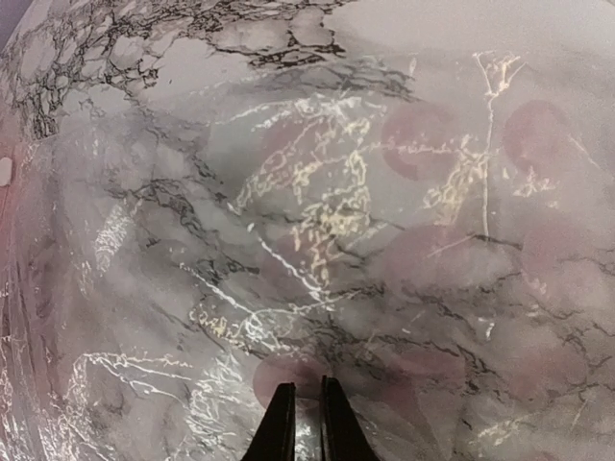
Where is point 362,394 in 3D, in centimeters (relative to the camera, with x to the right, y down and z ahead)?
(1.9, 5.2, 9.3)

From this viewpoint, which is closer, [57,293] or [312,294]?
[312,294]

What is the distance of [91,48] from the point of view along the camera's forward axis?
0.577ft

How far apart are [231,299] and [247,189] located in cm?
3.9

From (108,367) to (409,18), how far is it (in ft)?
0.649

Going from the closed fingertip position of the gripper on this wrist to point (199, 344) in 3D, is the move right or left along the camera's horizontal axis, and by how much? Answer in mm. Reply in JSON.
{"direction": "left", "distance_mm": 39}

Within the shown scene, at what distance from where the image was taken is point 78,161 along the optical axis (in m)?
0.155

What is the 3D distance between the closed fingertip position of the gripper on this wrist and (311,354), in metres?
0.013

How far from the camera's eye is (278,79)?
4.70 inches

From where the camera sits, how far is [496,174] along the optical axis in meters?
0.090

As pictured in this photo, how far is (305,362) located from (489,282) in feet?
0.204

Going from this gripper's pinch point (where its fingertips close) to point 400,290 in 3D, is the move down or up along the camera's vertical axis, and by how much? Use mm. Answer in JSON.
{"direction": "up", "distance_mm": 33}

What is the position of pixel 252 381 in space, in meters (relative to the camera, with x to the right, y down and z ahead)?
(-0.017, 0.053, 0.105)

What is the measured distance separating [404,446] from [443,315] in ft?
0.145

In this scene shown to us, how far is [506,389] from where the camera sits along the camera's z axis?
3.10 inches

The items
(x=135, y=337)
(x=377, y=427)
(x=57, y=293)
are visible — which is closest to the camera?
(x=377, y=427)

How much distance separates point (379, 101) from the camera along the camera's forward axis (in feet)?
0.345

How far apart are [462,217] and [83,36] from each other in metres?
0.277

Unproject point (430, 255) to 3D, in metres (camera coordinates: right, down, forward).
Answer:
(0.039, 0.008, 0.093)

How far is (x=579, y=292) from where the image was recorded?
0.247ft

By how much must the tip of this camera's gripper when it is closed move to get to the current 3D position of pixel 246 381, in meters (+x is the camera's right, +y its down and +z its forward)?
(-0.021, 0.002, 0.011)

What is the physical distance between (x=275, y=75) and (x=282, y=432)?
12.0 centimetres

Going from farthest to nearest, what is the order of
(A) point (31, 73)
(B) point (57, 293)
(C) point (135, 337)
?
(A) point (31, 73), (B) point (57, 293), (C) point (135, 337)

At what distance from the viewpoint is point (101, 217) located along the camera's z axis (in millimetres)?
140

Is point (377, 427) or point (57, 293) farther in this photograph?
point (57, 293)

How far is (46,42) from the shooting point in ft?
0.711
